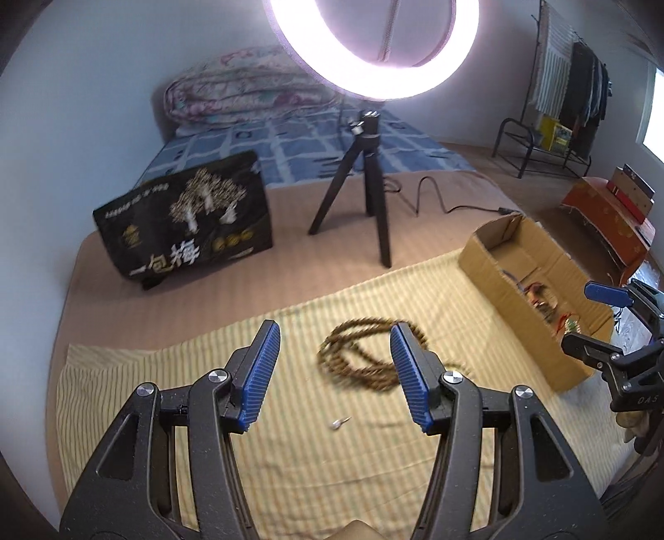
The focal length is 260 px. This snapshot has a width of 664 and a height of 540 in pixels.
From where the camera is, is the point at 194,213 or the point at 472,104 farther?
the point at 472,104

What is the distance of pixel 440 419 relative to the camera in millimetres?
61

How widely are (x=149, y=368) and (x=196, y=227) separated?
18.4cm

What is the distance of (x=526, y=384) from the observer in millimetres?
218

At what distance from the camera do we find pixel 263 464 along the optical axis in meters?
0.174

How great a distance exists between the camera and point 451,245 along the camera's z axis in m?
0.387

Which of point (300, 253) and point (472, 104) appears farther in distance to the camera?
point (472, 104)

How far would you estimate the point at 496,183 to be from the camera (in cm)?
131.4

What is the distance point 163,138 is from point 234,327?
96.1cm

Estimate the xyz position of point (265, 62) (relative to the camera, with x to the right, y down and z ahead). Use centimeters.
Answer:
(-24.6, -73.2, 70.7)

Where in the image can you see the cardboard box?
[490, 254]

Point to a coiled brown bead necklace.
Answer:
(365, 357)

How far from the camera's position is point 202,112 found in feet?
2.510

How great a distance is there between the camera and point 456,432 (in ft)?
0.165

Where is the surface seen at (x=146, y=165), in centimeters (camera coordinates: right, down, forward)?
(-64.5, -33.4, 66.5)

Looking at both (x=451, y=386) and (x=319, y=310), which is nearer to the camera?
(x=451, y=386)

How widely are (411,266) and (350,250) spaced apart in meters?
0.092

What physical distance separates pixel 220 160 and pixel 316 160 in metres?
0.384

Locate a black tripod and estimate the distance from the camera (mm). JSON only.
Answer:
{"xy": [369, 175], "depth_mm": 300}

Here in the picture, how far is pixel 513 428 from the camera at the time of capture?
49mm

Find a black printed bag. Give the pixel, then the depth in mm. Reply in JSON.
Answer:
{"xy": [187, 216], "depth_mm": 277}
